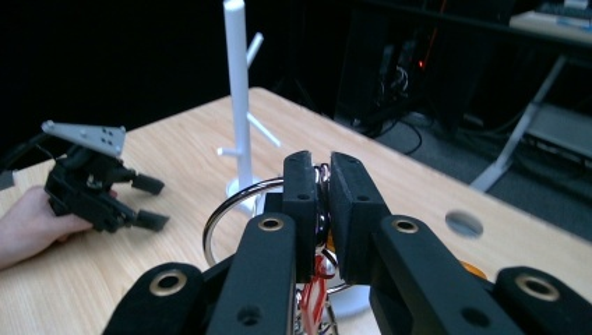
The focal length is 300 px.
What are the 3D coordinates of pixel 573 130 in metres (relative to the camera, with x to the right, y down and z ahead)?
(1.206, -0.160, 1.310)

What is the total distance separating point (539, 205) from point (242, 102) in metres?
1.605

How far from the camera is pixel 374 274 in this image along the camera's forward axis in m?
0.077

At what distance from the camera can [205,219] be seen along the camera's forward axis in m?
0.414

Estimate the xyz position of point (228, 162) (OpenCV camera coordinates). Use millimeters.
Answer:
(-114, -8, 517)

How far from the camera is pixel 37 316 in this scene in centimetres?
30.8

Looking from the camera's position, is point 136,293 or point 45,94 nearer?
point 136,293

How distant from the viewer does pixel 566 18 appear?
103.4cm

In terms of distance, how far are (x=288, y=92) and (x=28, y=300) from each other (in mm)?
1425

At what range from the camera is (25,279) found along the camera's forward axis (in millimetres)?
339

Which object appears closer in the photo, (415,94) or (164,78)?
(164,78)

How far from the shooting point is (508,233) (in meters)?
0.408

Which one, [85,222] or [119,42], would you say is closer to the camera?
[85,222]

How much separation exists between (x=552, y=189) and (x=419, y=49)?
1052 mm

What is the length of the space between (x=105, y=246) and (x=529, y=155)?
2045 mm

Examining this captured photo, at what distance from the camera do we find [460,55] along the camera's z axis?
156.0 centimetres

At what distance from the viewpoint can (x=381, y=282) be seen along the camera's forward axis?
73 mm

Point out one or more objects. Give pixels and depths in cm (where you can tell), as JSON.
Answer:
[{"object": "metal ring", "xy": [233, 210]}, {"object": "white stand", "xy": [238, 90], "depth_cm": 34.2}]
